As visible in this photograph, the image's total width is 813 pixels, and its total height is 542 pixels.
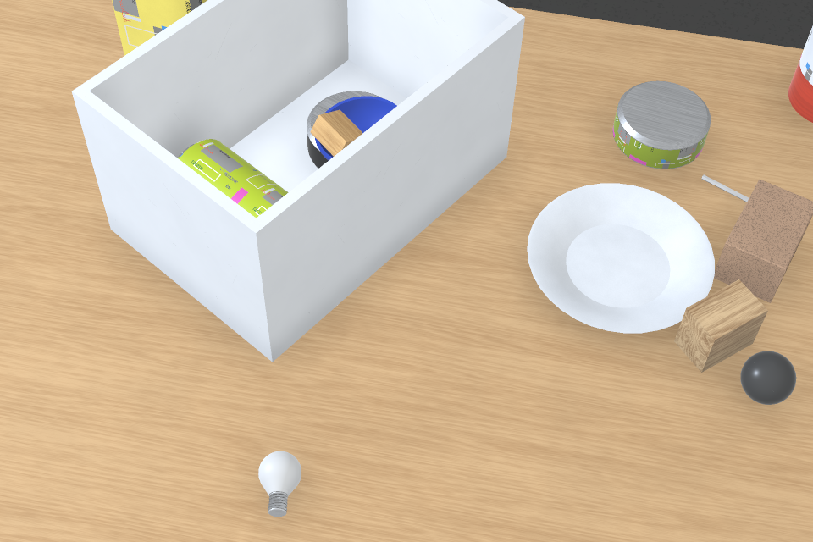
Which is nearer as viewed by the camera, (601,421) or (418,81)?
(601,421)

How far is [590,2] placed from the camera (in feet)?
8.041

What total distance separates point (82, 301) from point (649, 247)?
1.587ft

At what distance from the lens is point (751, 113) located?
3.800 feet

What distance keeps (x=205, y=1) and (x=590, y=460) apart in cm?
49.5

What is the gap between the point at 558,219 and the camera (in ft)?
3.480

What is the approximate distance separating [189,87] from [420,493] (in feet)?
1.265

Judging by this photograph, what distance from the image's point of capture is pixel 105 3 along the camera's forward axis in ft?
4.032

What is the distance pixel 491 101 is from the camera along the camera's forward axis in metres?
1.025

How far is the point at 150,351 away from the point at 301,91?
0.306 metres

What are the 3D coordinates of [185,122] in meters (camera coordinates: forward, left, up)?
(1.039, 0.189, 0.127)

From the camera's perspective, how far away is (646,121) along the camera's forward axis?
1102 millimetres

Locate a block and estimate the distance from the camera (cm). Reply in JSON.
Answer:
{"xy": [334, 131], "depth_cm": 102.7}

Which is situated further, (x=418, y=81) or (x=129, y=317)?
(x=418, y=81)

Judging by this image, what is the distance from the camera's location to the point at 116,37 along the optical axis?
1.201m

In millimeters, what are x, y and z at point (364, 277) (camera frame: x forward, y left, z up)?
(1029, 35, -5)

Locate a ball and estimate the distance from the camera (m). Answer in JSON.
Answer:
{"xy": [768, 378], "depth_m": 0.941}

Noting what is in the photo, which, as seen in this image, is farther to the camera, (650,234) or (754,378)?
(650,234)

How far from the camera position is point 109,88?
0.940 meters
